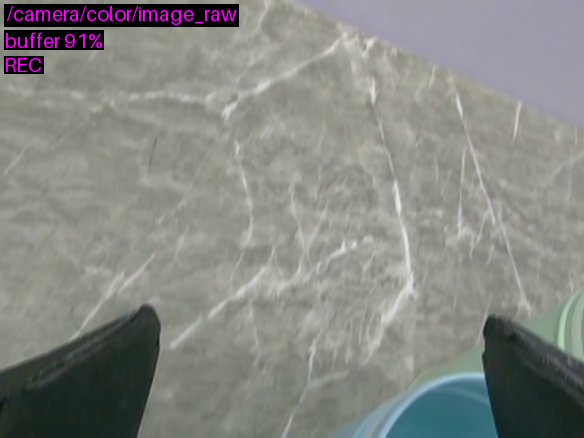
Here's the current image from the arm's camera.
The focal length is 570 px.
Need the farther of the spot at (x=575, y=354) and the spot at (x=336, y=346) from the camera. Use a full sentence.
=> Depth comparison of the spot at (x=575, y=354) and the spot at (x=336, y=346): the farther is the spot at (x=336, y=346).
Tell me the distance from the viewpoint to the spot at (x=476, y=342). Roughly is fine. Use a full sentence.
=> The estimated depth of the spot at (x=476, y=342) from the camera is 16 in.
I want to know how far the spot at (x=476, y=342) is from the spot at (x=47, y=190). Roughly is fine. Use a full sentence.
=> The distance of the spot at (x=476, y=342) from the spot at (x=47, y=190) is about 12 in.
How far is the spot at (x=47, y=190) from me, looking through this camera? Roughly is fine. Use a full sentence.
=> The spot at (x=47, y=190) is at a depth of 13 in.
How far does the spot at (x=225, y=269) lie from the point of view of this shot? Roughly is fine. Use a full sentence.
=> The camera sees the spot at (x=225, y=269) at a depth of 14 in.
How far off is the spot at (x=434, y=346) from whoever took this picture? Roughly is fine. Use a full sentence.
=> The camera sees the spot at (x=434, y=346) at a depth of 15 in.
